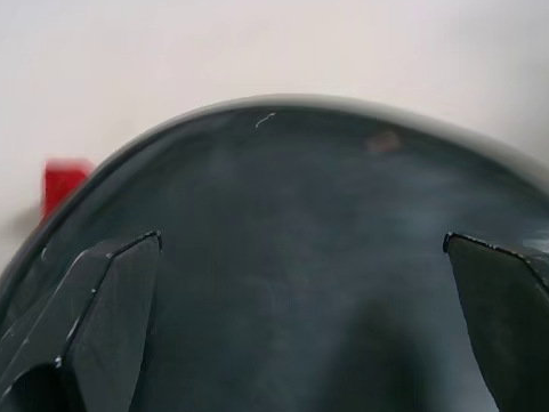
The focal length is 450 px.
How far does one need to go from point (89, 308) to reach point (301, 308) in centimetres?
6.1

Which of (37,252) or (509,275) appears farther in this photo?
(37,252)

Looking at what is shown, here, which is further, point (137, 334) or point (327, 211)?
point (327, 211)

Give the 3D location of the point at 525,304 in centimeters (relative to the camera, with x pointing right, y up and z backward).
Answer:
(4.1, -1.6, -7.3)

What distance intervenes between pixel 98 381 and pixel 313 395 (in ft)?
0.169

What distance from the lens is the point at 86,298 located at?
0.216 ft

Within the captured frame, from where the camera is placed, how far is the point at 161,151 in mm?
148

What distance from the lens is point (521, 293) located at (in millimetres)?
75

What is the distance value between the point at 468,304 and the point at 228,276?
58 mm

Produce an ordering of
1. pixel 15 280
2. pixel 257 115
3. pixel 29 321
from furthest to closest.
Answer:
pixel 257 115 > pixel 15 280 > pixel 29 321

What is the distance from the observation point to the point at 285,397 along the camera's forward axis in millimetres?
99

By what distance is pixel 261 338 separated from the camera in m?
0.107

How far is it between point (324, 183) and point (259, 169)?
0.86 inches

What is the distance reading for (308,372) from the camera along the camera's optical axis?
0.103 m

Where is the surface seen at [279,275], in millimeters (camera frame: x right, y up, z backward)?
(1, -19, -120)

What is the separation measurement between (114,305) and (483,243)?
7.0 cm

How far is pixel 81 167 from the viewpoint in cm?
14.2

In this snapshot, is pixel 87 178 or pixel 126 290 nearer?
pixel 126 290

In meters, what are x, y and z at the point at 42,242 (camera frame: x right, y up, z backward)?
(-0.065, -0.010, -0.124)

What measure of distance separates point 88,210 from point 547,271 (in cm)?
11.4

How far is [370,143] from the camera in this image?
16.6 cm

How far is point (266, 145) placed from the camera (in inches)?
6.20

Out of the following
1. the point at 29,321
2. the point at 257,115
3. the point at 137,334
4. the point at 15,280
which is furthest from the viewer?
the point at 257,115
